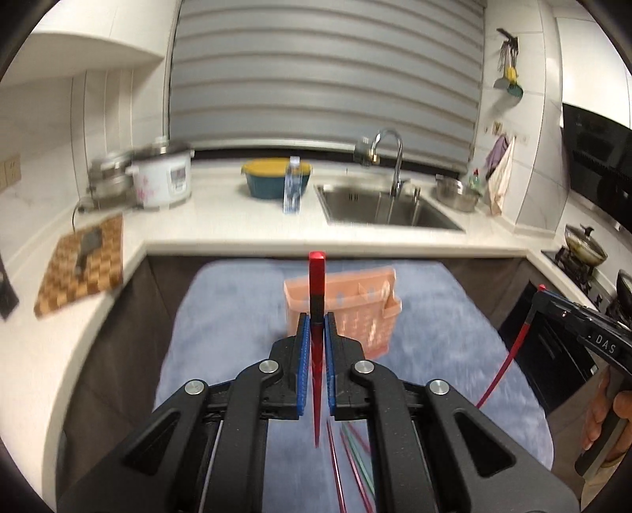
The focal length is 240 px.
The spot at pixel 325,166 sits 116.5cm from the camera.
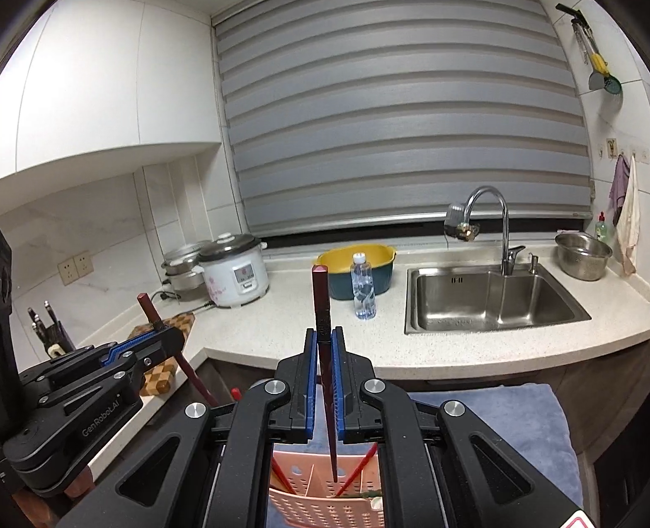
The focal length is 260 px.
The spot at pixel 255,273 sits 90.5cm from the camera.
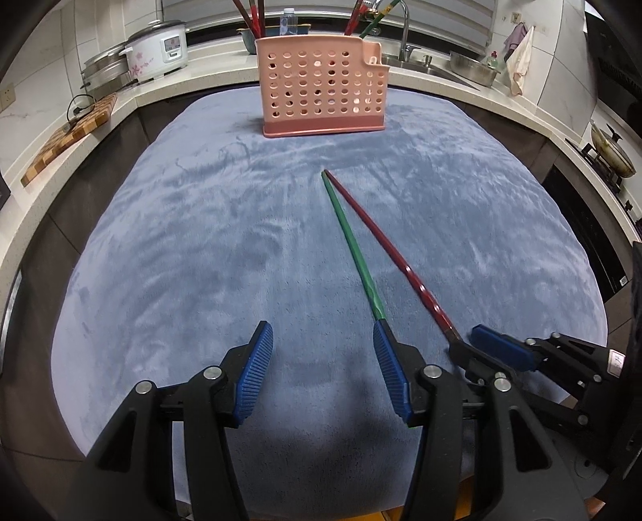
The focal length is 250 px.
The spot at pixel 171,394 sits 7.0cm from the camera.
